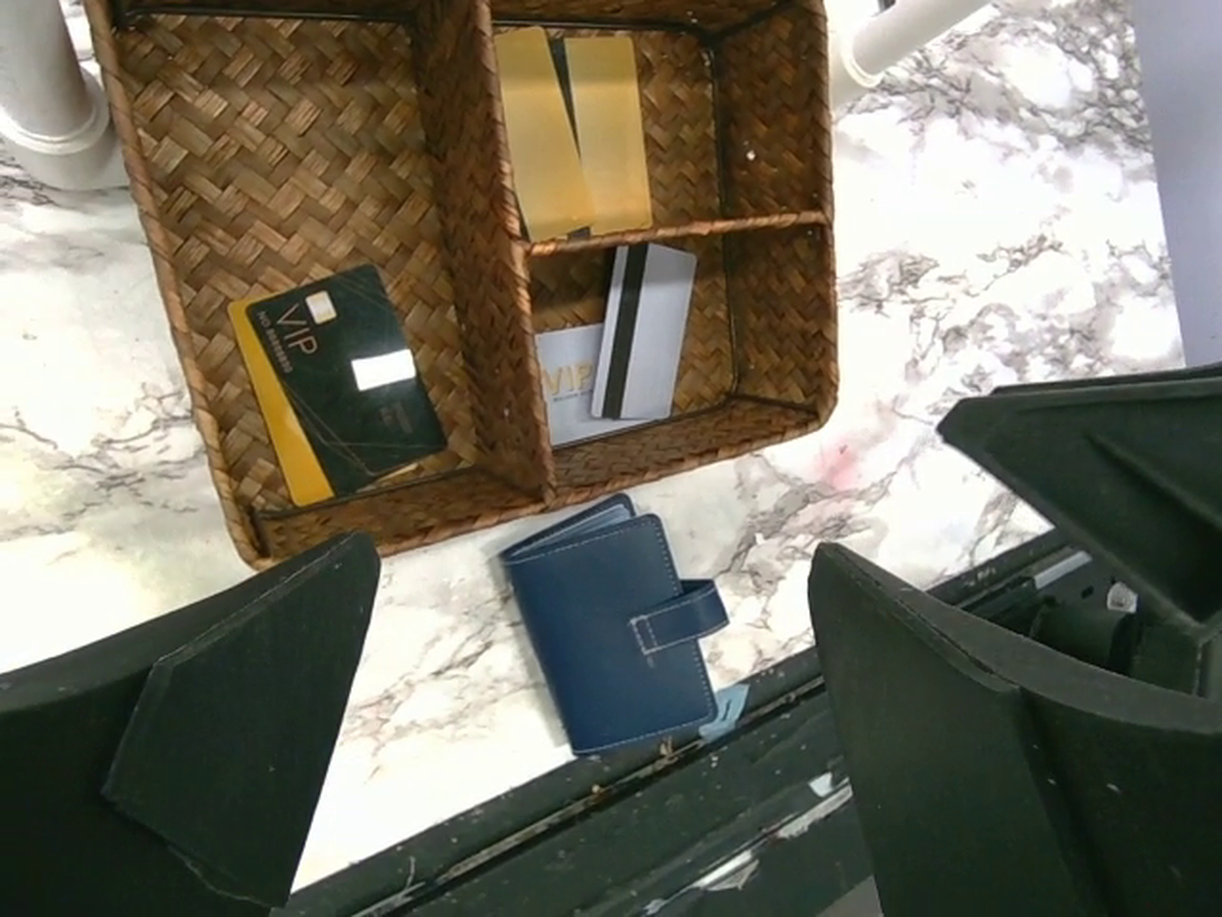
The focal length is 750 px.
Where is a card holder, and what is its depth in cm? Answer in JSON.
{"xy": [613, 619], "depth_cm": 34.3}
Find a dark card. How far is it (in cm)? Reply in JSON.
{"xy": [333, 339], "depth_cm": 30.5}
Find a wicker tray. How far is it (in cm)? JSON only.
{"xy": [308, 148], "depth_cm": 28.8}
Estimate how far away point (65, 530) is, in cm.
27.5
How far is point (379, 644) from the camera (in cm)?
32.7
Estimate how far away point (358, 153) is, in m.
0.297
